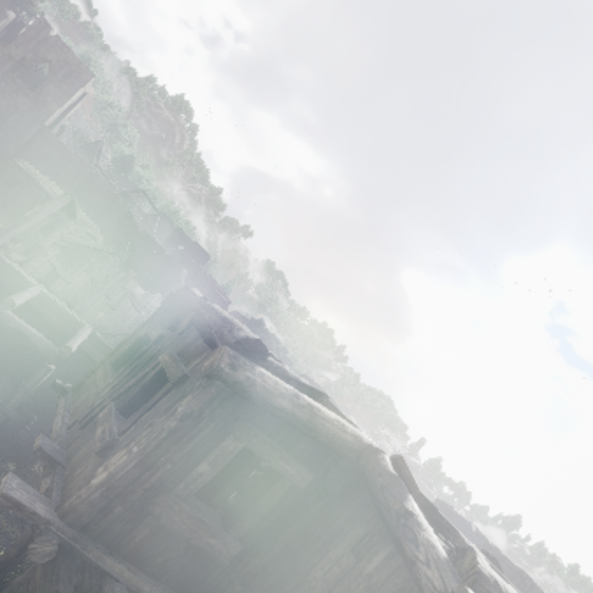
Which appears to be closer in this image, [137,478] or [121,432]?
[137,478]

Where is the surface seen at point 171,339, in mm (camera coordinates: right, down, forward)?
(-2010, 686, 8675)

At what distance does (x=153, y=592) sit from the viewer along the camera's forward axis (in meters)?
6.31

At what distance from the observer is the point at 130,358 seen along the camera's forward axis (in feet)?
32.5

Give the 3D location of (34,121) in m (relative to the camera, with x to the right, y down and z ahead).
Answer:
(-22.27, -14.64, 46.13)

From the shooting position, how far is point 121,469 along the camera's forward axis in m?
6.16

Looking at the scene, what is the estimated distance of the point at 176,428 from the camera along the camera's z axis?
6294mm

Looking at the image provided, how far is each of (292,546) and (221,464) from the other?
1448mm

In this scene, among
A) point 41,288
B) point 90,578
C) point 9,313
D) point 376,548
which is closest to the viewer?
point 376,548

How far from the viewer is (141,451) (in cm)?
622

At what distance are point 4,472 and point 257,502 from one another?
1385 centimetres

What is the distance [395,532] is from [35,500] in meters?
3.97

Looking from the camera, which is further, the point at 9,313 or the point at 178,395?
the point at 9,313

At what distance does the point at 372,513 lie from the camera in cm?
663

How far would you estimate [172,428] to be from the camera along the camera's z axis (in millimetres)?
6291

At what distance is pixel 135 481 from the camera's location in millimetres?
6271

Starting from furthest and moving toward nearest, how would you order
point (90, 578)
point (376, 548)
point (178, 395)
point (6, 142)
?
point (6, 142) → point (90, 578) → point (178, 395) → point (376, 548)

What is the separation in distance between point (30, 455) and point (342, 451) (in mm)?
16137

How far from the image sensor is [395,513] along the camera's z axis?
6282 mm

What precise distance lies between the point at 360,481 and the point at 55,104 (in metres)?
48.4

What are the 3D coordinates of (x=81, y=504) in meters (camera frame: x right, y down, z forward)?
(-2.43, 2.33, 6.05)

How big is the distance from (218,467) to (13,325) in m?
13.2

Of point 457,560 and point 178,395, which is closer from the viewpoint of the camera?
point 457,560
